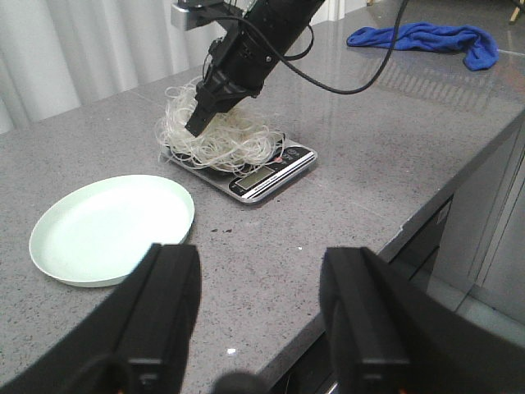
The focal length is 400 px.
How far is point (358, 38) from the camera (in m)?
1.01
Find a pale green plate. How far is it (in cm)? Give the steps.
Pixel: (107, 226)
Opposite edges: (42, 272), (179, 183)
Apparent size = sqrt((179 - 42)^2 + (272 - 183)^2) = 163 px
Actual size ≈ 18.0 cm
Depth = focal length * actual size / apparent size = 400 * 18.0 / 163 = 44.2 cm
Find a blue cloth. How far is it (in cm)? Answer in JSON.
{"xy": [426, 37], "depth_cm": 94.6}
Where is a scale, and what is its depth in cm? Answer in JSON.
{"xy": [271, 174], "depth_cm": 53.0}
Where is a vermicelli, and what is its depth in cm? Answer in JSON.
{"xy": [222, 139], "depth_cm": 51.6}
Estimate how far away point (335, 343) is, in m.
0.10
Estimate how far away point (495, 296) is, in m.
1.33
